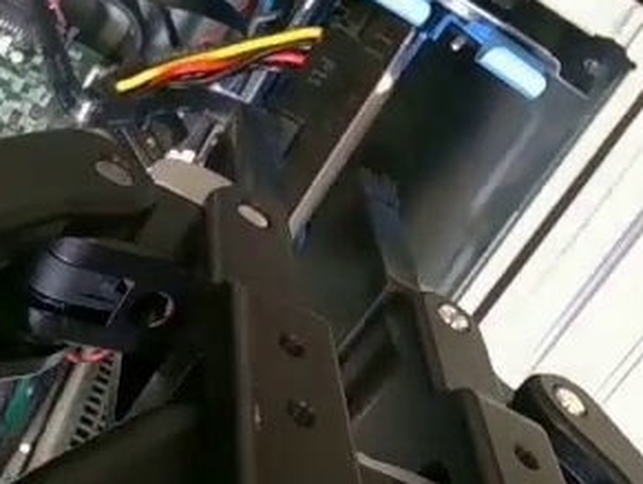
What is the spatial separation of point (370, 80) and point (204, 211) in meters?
0.10

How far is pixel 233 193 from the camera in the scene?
0.13m

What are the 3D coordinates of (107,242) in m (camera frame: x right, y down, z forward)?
(-0.026, 0.000, 0.104)

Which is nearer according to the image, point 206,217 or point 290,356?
point 290,356

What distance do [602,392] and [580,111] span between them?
9.68 inches

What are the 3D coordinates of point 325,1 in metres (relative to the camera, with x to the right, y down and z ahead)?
(0.001, -0.055, 0.200)

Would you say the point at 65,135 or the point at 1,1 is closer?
the point at 65,135

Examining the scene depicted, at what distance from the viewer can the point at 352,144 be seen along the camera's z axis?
8.51 inches

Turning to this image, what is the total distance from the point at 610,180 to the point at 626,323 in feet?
0.23

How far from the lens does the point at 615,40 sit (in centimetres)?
18.8

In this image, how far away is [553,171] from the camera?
0.21 meters

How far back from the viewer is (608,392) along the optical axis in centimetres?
42.1

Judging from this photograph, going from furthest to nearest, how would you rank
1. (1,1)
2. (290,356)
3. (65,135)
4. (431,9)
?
(1,1), (431,9), (65,135), (290,356)

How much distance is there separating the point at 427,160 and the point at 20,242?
0.699 ft

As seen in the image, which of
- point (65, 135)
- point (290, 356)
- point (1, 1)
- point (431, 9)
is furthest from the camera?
point (1, 1)

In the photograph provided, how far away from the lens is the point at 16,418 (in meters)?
0.34

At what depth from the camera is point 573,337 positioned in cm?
41.0

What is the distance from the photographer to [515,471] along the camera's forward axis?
9.2 centimetres

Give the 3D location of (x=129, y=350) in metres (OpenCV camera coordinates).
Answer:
(-0.024, 0.013, 0.107)

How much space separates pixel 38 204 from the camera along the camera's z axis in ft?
0.32

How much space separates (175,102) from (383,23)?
0.05 m

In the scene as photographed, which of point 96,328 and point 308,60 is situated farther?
point 308,60

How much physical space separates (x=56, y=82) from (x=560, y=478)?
0.923 ft
